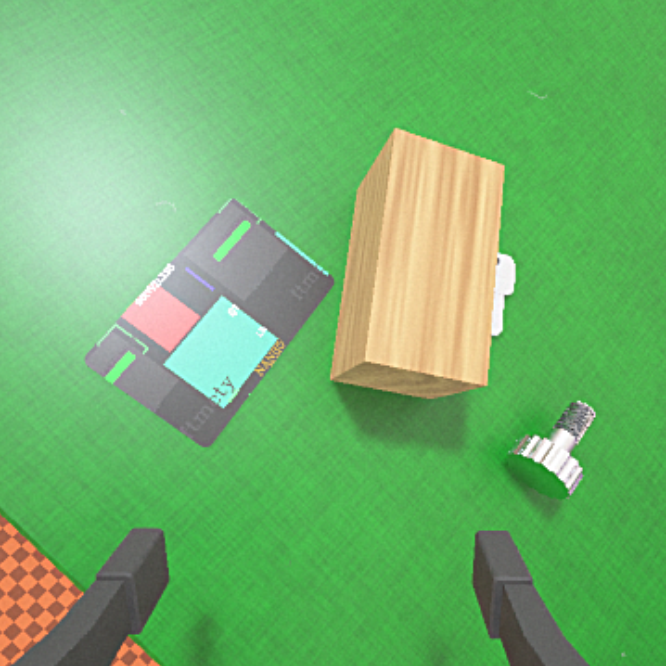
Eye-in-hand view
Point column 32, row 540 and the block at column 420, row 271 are 15.7 cm apart.
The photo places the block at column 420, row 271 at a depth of 17.2 cm.
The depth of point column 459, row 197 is 18.3 cm.
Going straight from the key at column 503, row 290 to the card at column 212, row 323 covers 13.1 cm.
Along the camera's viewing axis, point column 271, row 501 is 18.2 cm out.
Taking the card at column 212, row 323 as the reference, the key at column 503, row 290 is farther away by 3.6 cm.
